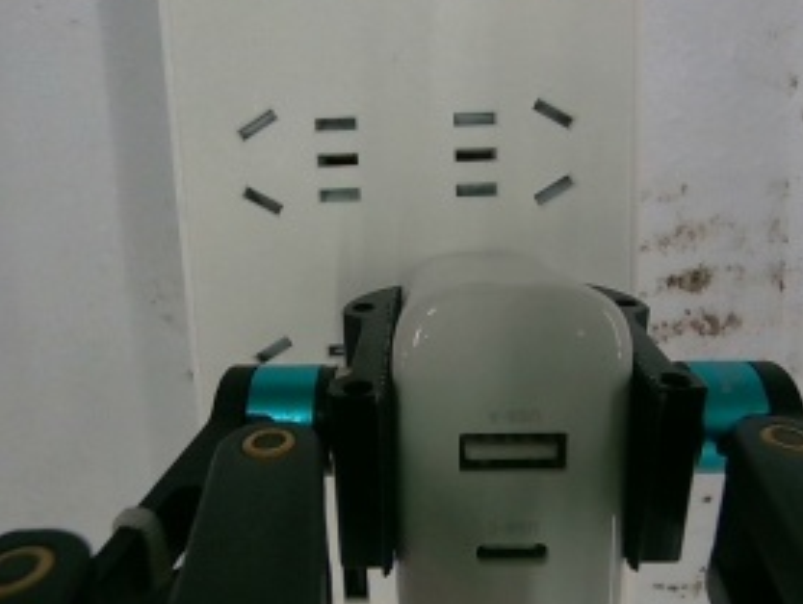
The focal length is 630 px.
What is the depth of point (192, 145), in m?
0.113
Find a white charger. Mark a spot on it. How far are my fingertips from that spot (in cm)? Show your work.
Where the fingertips would meet: at (473, 339), depth ≈ 11.2 cm
White charger: at (512, 368), depth ≈ 7.9 cm
Forward = object depth - fingertip depth = 7.9 - 11.2 = -3.3 cm
Right of the fingertips ≈ 0.2 cm
Down from the fingertips ≈ 0.2 cm
Straight-line distance = √(forward² + right² + down²) = √((-3.3)² + 0.2² + 0.2²) = 3.3 cm
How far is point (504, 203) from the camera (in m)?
0.115
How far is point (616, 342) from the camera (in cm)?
7.9
